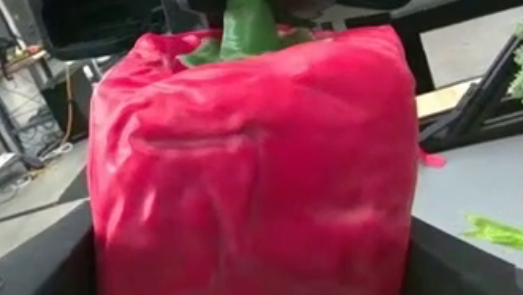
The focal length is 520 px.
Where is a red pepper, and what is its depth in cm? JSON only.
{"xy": [254, 168], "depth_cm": 8.0}
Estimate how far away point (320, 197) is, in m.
0.08
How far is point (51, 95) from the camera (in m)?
3.99
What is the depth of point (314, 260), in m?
0.08
